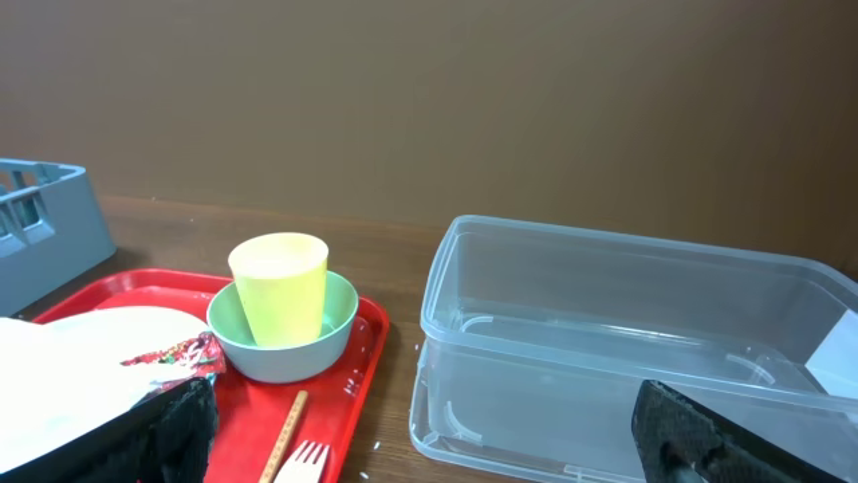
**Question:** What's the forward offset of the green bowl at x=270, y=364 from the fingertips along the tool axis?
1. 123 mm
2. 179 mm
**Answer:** 2.

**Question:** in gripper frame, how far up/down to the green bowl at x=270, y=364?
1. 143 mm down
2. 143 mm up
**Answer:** 1.

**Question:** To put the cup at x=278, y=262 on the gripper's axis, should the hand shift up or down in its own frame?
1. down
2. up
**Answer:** 1.

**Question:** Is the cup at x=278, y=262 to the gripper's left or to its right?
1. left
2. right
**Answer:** 1.

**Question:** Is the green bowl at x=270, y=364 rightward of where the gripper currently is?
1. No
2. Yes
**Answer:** 1.

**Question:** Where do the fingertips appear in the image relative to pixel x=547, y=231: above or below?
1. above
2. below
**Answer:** 2.

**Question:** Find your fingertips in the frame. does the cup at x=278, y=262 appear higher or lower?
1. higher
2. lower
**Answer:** 1.

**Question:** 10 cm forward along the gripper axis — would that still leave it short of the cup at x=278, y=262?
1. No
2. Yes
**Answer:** 2.

